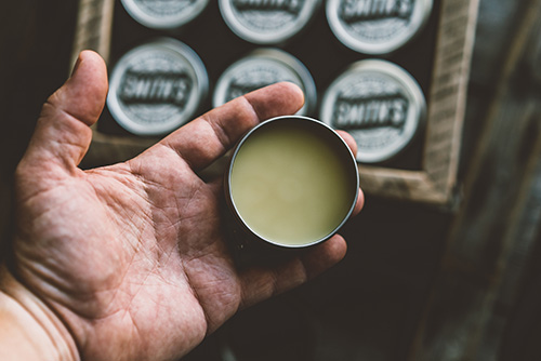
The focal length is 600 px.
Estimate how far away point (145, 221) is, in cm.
28.1
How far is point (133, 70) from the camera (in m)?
0.38
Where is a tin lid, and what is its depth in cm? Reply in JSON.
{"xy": [375, 108], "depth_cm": 35.6}
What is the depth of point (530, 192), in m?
0.42
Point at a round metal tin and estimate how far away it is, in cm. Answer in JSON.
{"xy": [345, 161], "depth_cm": 29.3}
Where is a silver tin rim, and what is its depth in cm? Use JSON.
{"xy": [231, 170], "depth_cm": 28.2}
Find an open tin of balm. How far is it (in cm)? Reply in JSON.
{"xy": [290, 185], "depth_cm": 29.6}
